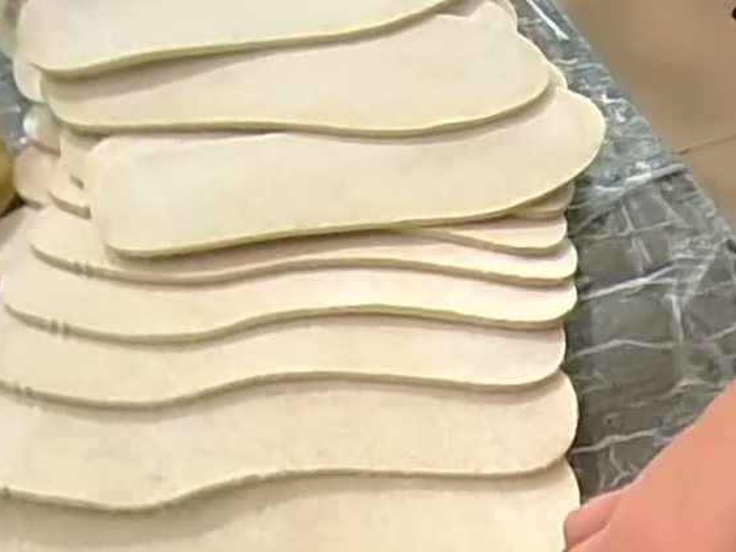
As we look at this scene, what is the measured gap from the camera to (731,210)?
1597 millimetres

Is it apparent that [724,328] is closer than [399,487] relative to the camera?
No

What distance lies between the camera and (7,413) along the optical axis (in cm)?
37.1

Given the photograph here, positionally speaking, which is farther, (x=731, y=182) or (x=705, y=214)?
(x=731, y=182)

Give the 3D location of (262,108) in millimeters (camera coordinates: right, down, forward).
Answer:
(-55, -87, 444)

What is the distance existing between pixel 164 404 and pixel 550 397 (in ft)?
0.56

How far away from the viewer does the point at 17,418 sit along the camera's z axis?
1.212 feet

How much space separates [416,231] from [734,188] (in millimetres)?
1399

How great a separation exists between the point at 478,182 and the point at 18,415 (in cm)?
24.0

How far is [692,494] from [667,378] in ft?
0.43

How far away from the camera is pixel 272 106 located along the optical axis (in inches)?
17.52

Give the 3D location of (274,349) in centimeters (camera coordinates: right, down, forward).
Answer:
(-4.2, 3.3, 38.2)

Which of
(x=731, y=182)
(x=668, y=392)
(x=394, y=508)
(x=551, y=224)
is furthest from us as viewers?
(x=731, y=182)

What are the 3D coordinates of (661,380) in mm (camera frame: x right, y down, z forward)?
(140, 50, 397)

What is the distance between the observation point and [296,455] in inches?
14.19

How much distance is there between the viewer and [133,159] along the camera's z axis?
0.43 m

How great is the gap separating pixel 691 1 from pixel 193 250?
5.830 feet

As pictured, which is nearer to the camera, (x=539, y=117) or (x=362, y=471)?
(x=362, y=471)

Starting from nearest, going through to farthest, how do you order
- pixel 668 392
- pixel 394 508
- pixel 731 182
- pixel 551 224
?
1. pixel 394 508
2. pixel 668 392
3. pixel 551 224
4. pixel 731 182

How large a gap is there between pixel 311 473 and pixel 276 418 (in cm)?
2.9

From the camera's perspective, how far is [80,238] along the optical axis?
1.369 ft

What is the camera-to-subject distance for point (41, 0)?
0.47 meters

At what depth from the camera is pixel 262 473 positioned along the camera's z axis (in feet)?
1.17
